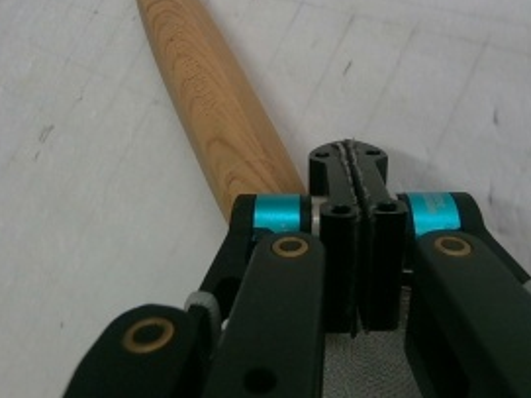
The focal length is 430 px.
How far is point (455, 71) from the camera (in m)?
0.110
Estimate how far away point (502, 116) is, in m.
0.101
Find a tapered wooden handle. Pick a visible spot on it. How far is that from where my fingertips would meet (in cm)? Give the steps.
Where the fingertips would meet: pixel (333, 187), depth: about 11.2 cm
Tapered wooden handle: pixel (202, 89), depth: about 13.2 cm
Ahead = object depth - fingertip depth = 13.2 - 11.2 = 2.0 cm
Right of the fingertips: about -3.9 cm
Down from the fingertips: about -2.9 cm
Straight-line distance = sqrt(ahead^2 + right^2 + down^2) = sqrt(2.0^2 + (-3.9)^2 + (-2.9)^2) = 5.3 cm
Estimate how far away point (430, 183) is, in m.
0.105
